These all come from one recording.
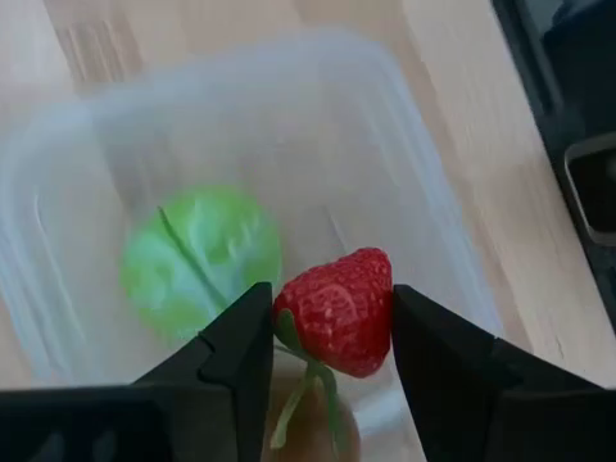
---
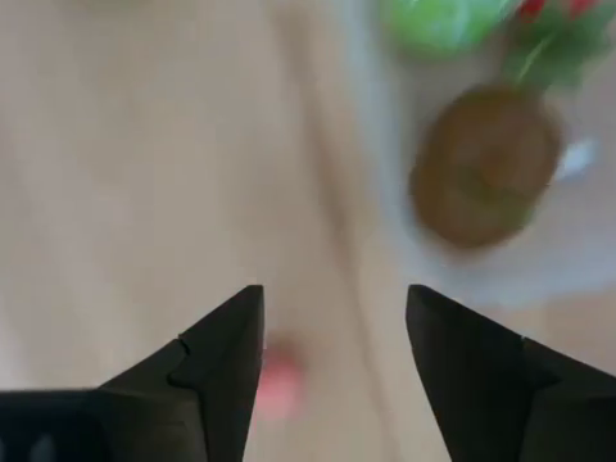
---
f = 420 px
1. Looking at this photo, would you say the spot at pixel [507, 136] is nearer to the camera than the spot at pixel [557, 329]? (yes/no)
yes
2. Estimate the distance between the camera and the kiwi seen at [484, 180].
5.9 in
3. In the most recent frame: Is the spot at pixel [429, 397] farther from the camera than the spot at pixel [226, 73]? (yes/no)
no
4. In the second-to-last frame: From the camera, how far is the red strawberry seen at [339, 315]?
3.6 in
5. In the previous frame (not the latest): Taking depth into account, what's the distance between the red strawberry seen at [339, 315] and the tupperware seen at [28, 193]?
5.1 in
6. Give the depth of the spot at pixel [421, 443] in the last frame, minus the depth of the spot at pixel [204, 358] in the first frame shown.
6.3 in
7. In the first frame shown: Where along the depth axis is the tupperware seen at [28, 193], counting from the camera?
6.0 in
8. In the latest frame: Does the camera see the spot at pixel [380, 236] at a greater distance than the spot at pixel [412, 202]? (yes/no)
yes
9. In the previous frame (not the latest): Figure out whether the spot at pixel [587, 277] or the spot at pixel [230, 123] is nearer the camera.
the spot at pixel [230, 123]
